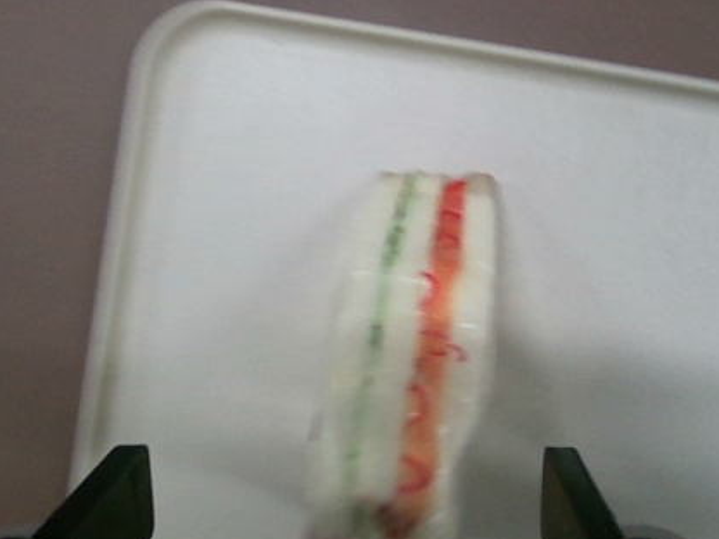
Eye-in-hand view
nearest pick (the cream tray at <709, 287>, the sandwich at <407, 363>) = sandwich
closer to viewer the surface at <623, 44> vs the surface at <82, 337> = surface at <623, 44>
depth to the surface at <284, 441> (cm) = 29.2
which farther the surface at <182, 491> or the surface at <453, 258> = surface at <182, 491>
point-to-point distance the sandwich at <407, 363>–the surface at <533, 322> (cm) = 8.0
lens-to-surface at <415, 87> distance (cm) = 27.3
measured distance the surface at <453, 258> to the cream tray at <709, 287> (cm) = 11.1
